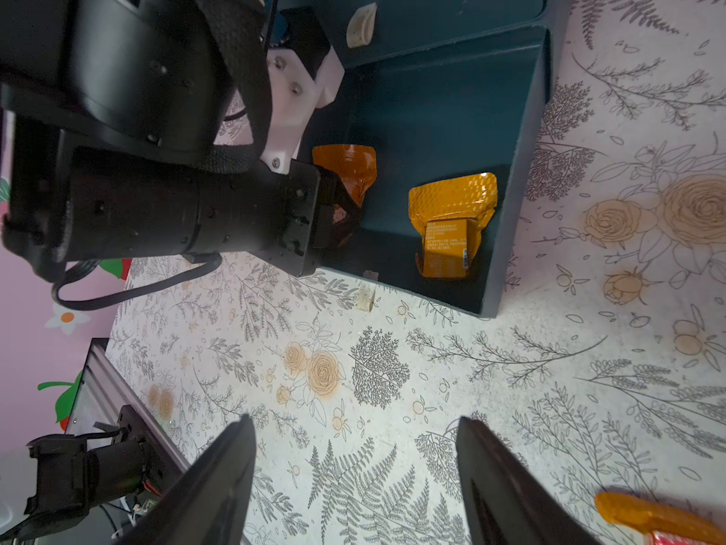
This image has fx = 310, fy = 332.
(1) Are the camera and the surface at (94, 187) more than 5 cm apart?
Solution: Yes
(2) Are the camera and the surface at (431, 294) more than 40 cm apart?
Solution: No
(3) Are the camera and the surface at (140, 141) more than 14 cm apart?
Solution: No
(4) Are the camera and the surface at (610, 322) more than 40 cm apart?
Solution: No
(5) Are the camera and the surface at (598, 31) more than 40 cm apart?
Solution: No
